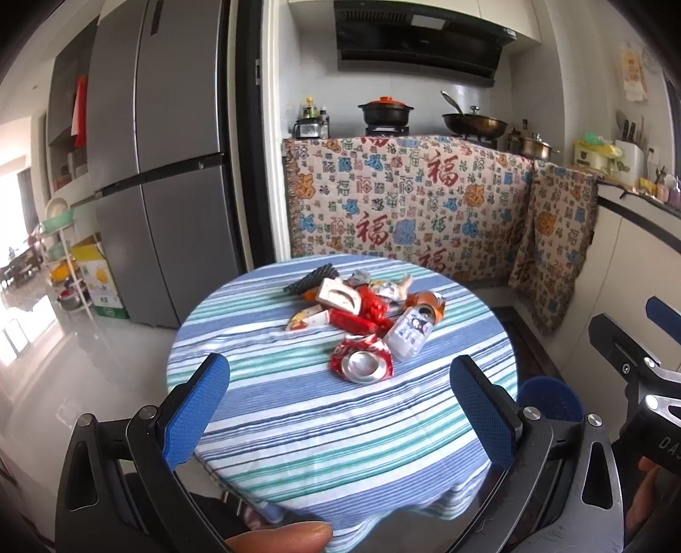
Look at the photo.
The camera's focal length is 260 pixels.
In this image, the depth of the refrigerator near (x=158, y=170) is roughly 31.1 inches.
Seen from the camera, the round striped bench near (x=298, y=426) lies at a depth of 12.2 inches.
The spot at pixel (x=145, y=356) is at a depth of 42.2 inches.
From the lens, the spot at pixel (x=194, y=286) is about 40.7 inches away.
